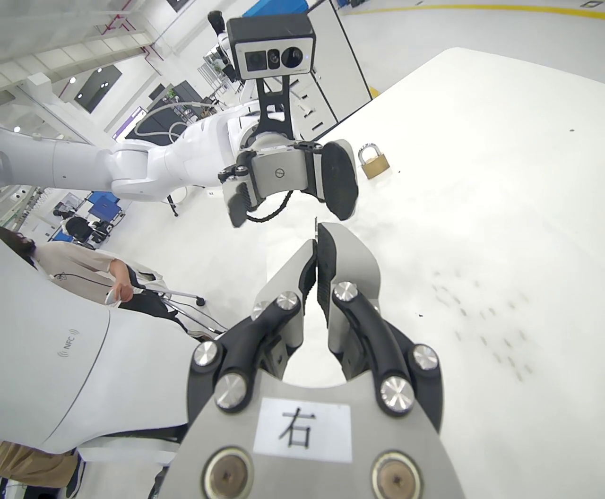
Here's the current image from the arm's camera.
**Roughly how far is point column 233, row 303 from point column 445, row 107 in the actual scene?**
1755 mm

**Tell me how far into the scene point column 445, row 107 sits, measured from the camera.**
408 mm

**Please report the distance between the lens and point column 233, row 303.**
1745 mm

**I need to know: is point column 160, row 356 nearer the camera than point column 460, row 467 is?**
no

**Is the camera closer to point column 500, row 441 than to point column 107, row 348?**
yes

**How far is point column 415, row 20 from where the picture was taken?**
2805 mm

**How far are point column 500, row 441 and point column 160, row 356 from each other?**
453 mm

